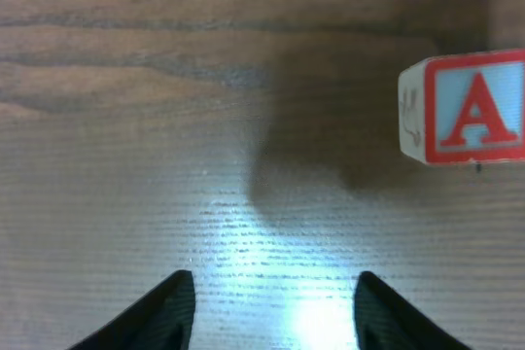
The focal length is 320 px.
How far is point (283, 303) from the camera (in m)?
0.140
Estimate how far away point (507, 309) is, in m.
0.126
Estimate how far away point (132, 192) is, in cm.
14.1
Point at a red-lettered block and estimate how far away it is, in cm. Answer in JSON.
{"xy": [469, 93], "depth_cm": 8.7}
